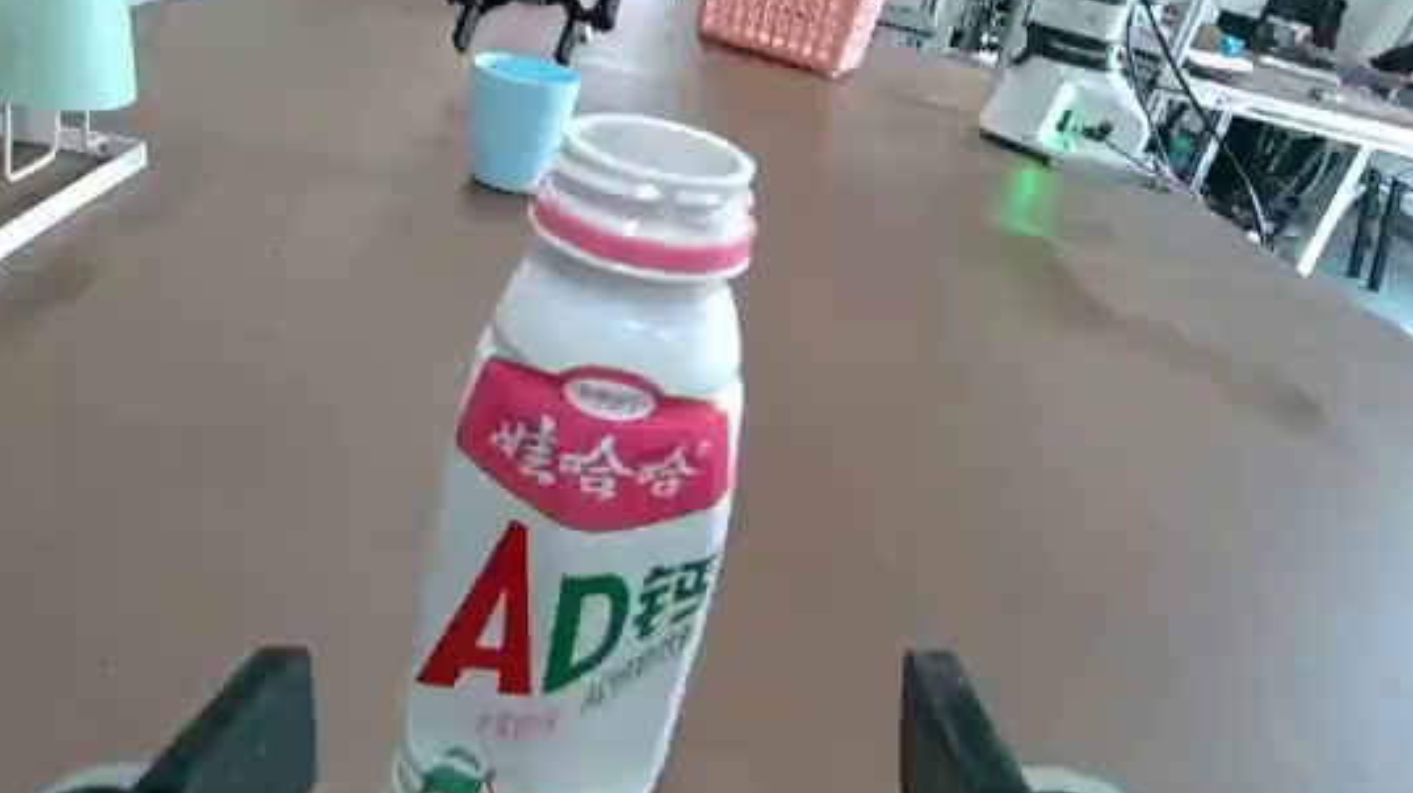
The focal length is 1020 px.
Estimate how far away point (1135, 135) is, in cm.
124.8
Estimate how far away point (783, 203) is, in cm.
84.2
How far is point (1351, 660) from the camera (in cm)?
43.1
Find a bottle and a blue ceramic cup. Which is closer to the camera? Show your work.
Bottle: at (568, 584), depth ~ 18.9 cm
Blue ceramic cup: at (521, 95), depth ~ 68.1 cm
Comparison: 18.9 < 68.1
Closer: bottle
